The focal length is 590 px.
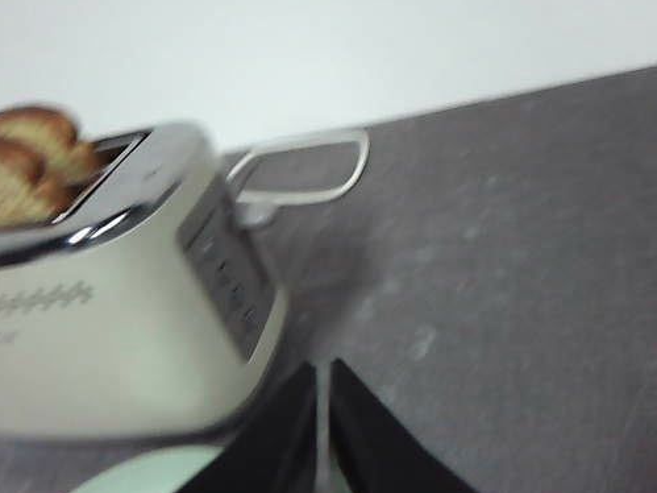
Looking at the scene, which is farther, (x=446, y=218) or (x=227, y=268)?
(x=446, y=218)

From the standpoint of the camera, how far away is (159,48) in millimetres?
783

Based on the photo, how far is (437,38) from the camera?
0.700m

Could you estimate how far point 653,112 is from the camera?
0.581 m

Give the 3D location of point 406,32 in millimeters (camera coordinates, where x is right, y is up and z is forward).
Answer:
(92, 255, 704)

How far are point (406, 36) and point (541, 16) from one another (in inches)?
5.94

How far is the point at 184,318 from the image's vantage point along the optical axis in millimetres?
351

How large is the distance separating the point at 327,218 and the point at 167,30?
1.182 ft

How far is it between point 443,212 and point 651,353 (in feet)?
0.759

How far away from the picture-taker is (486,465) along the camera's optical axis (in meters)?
0.333

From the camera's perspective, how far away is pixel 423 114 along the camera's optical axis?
752mm

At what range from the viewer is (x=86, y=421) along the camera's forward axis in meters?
0.405

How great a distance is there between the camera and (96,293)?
326 mm

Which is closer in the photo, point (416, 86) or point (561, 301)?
point (561, 301)

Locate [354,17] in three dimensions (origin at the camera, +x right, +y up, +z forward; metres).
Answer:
(0.031, 0.273, 0.707)

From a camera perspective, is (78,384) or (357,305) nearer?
(78,384)

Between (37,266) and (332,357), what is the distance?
0.697 feet
